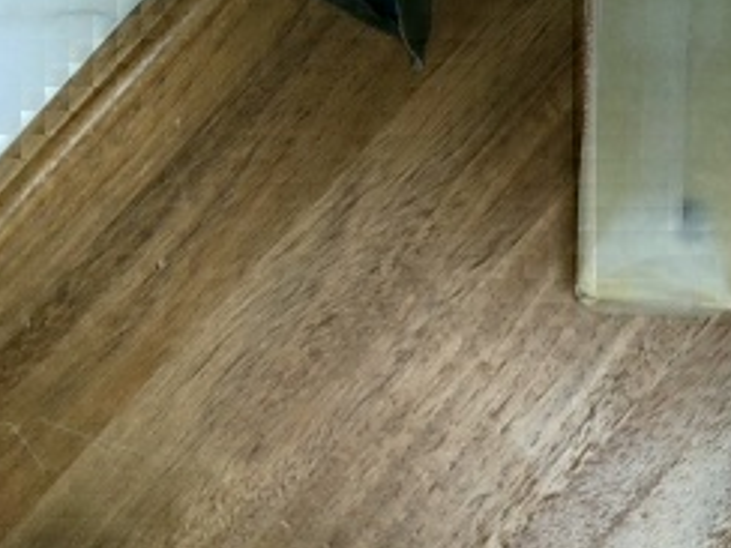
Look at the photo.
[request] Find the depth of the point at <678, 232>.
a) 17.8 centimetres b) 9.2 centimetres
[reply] a
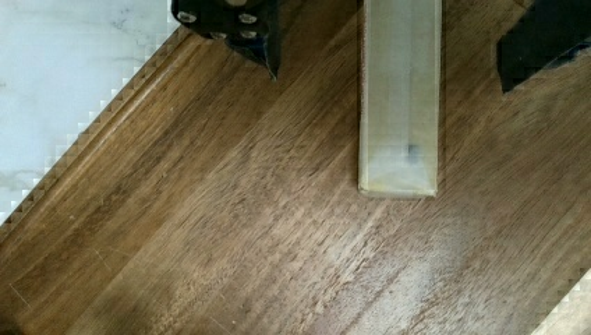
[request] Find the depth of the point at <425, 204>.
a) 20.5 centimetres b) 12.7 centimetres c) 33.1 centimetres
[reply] a
